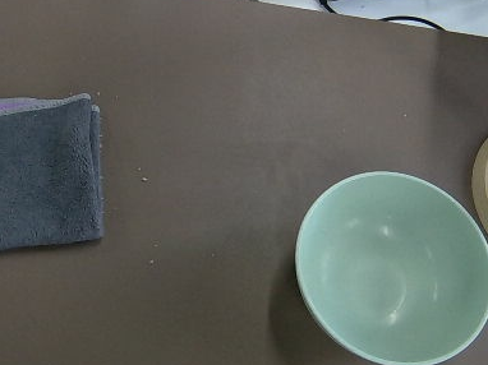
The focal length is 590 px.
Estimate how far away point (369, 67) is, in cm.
52.0
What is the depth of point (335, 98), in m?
0.507
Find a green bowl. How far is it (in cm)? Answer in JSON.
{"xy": [394, 258], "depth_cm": 44.2}
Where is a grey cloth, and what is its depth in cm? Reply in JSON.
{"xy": [18, 184], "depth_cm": 45.4}
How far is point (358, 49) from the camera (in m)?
0.527
